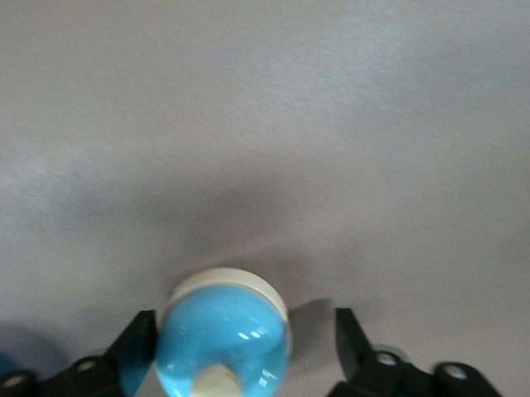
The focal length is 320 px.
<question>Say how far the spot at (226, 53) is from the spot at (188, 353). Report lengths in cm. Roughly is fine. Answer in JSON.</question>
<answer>{"result_cm": 13}</answer>
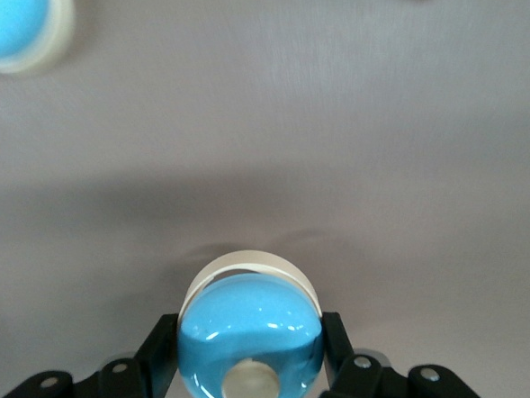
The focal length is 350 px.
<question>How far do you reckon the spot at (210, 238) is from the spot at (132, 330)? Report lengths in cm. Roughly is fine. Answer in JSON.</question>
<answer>{"result_cm": 7}</answer>
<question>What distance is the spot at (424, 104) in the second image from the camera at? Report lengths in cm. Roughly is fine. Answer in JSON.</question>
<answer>{"result_cm": 18}</answer>
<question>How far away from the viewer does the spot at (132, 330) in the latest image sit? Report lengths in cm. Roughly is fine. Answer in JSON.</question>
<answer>{"result_cm": 21}</answer>
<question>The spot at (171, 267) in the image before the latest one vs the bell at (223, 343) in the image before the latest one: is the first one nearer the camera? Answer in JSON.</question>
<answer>{"result": false}</answer>
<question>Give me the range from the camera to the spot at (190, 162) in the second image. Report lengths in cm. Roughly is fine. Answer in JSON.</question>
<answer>{"result_cm": 18}</answer>
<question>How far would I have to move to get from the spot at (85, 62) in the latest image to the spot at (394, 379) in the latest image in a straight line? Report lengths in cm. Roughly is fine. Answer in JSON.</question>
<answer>{"result_cm": 19}</answer>
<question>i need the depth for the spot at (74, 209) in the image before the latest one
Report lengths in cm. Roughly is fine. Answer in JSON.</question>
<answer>{"result_cm": 15}</answer>
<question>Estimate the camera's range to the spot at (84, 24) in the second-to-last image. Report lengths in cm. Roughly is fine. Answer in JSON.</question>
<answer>{"result_cm": 14}</answer>
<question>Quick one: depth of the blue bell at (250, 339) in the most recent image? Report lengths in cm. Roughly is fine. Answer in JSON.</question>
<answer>{"result_cm": 12}</answer>
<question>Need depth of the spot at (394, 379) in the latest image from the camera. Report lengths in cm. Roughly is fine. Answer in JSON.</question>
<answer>{"result_cm": 11}</answer>
